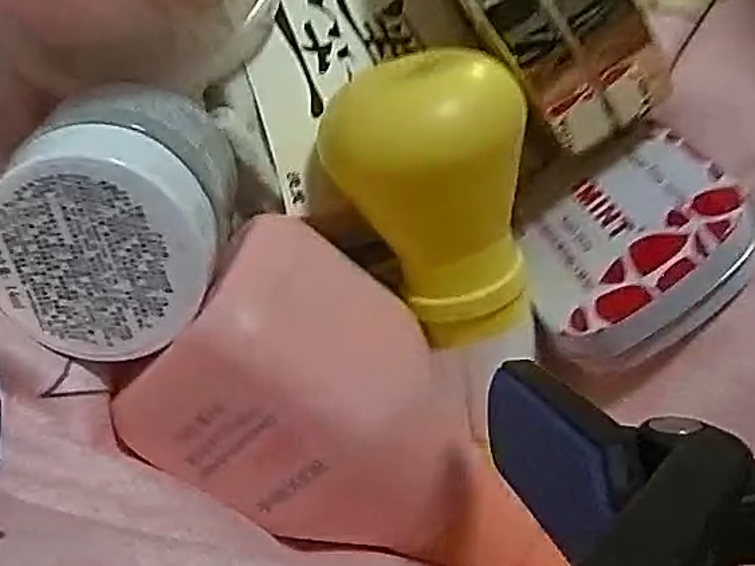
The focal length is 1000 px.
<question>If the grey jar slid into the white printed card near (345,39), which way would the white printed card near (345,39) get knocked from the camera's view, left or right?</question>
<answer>right</answer>
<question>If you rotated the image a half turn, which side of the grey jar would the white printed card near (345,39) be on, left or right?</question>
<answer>left</answer>
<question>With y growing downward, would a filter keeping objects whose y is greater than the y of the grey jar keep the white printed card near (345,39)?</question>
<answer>no</answer>
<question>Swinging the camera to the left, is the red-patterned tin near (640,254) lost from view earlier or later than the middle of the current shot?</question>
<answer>earlier</answer>
